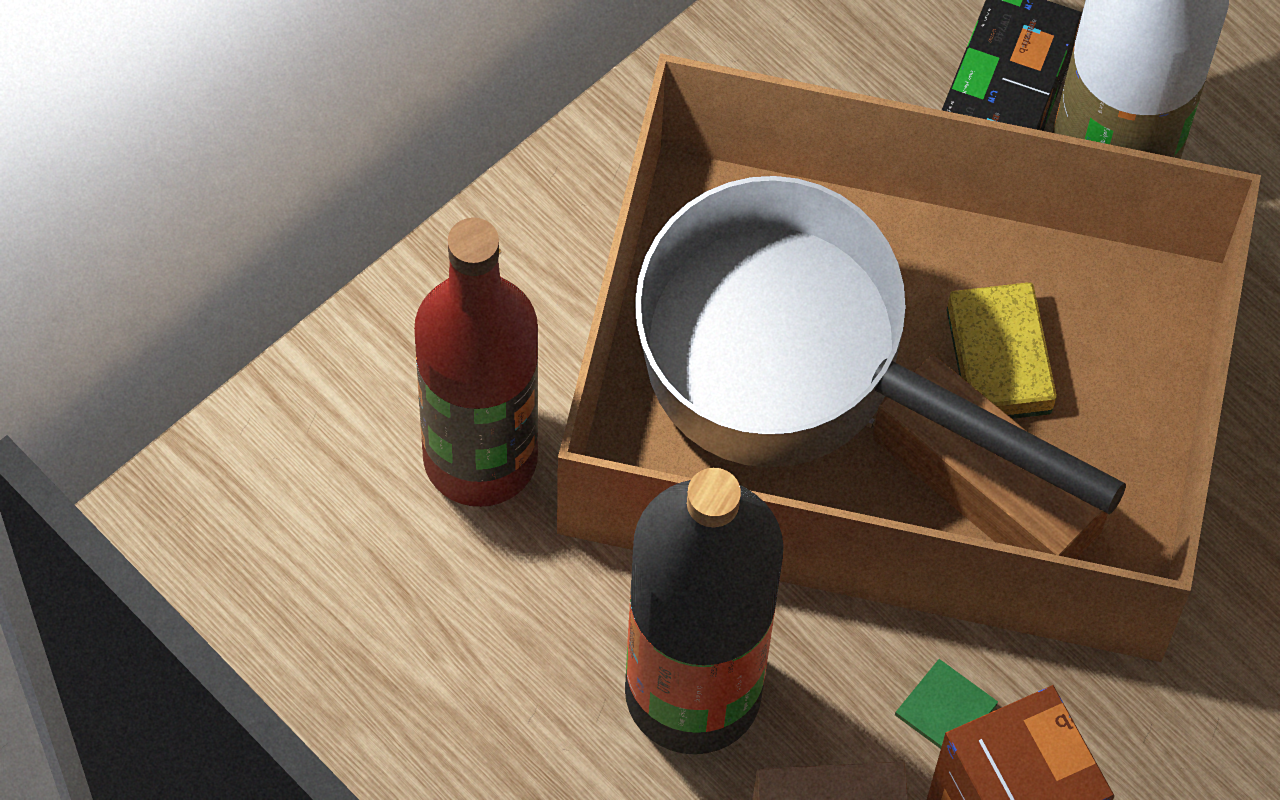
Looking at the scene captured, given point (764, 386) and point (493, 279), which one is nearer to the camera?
point (493, 279)

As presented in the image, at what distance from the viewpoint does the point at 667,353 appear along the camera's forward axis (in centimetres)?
244.9

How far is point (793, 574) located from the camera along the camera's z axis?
7.932ft

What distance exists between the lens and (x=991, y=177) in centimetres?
250.2

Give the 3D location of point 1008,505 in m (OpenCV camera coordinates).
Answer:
(0.236, 0.068, 2.399)

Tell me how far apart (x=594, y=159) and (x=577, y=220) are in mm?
49

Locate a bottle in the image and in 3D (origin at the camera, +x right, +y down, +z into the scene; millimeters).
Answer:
[477, 375], at (-99, -15, 2278)

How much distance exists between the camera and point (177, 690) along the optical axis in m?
2.328

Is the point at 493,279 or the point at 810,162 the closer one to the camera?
the point at 493,279

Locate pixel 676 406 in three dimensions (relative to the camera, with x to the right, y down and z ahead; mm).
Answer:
(23, 4, 2376)

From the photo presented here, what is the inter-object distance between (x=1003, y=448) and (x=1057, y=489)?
0.102 metres

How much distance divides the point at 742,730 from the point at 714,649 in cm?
17.1

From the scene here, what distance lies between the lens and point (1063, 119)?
2485 mm

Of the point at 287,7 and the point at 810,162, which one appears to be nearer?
the point at 287,7

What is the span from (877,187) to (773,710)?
1.259ft

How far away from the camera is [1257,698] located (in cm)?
240.6

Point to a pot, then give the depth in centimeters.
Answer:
(800, 335), 244.9 centimeters

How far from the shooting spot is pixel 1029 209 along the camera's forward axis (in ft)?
8.298

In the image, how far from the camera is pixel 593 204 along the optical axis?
2.549 metres
